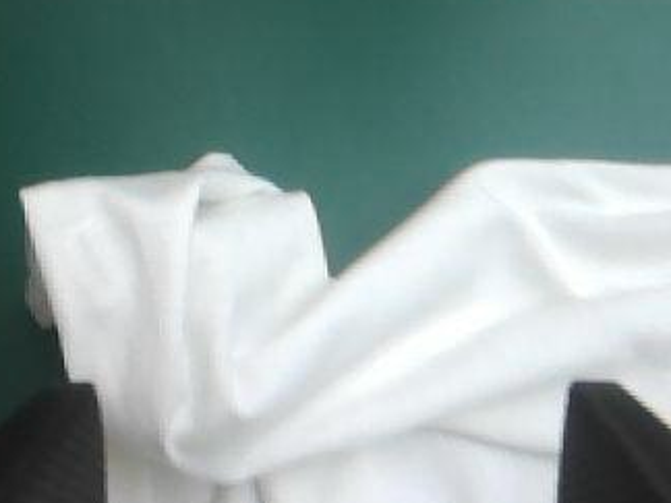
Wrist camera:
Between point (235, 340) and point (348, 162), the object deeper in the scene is point (348, 162).
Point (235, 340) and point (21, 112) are 10.3 cm apart.
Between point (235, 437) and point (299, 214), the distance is 6.6 cm.
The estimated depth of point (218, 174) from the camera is 30.0 cm.
